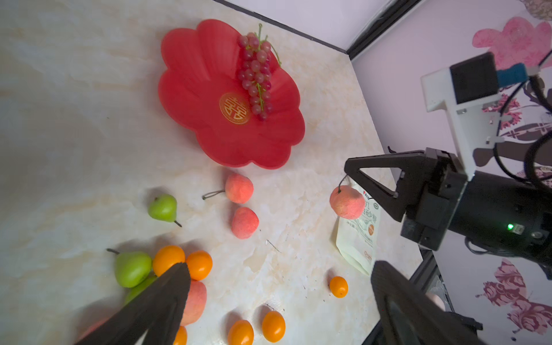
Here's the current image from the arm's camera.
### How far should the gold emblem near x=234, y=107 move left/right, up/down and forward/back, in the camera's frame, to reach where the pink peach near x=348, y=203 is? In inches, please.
right: 6.5 inches, down: 5.6 inches, back: 4.8 inches

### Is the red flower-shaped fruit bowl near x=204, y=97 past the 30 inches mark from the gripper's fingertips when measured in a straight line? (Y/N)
N

